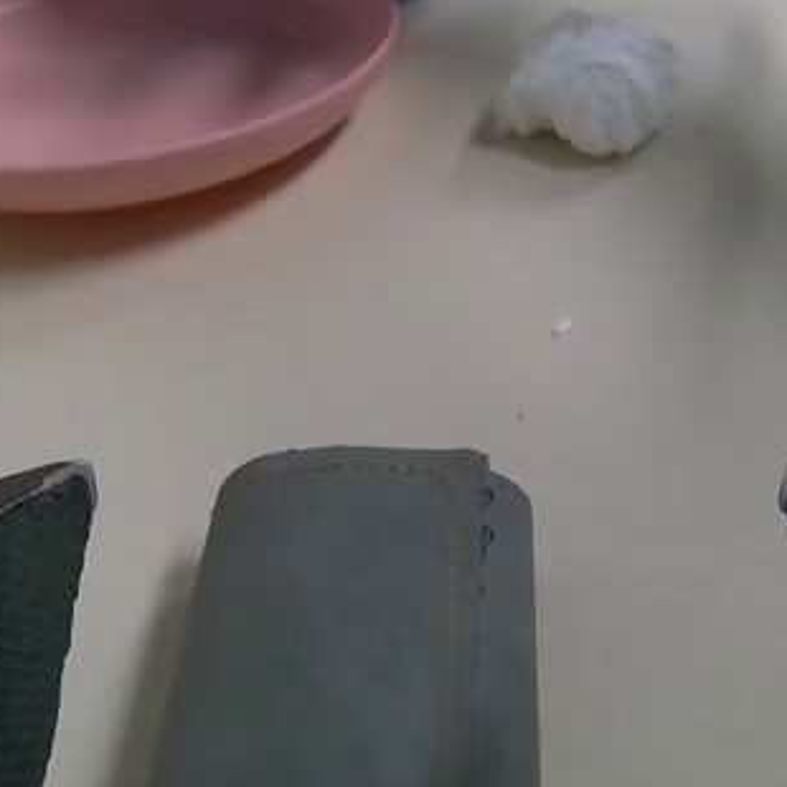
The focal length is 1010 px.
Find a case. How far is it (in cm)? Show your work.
Location: (361, 737)
Edges: (163, 729), (536, 729)
Size in pixels = 536 − 163 = 373 px
Physical size ≈ 6.1 cm
Depth = focal length × physical size / size in pixels = 1010 × 6.1 / 373 = 16.5 cm
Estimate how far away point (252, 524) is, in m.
0.195
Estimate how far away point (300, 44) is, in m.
0.368
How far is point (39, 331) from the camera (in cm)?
27.8
